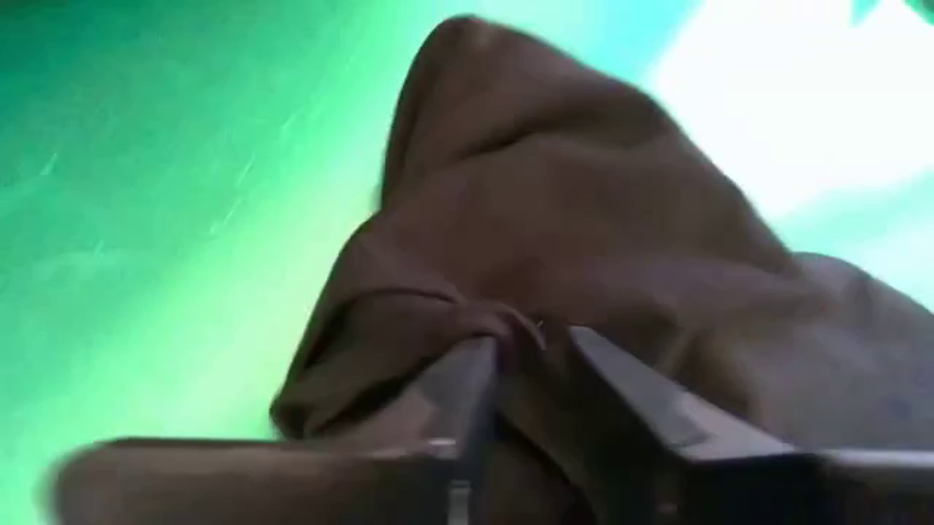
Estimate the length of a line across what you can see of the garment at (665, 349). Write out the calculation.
Real size ≈ 16.0 cm
Edges: (370, 219), (888, 447)
Size in pixels = √((888 − 370)² + (447 − 219)²) = 566 px
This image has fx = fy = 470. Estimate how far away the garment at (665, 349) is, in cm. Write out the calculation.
Distance = focal length × real size / size in pixels = 470 × 16.0 / 566 = 13.3 cm
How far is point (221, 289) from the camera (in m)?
0.162
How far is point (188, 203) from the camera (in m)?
0.168
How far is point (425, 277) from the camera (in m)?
0.124
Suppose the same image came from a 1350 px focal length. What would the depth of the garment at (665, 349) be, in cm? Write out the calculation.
Distance = focal length × real size / size in pixels = 1350 × 16.0 / 566 = 38.2 cm
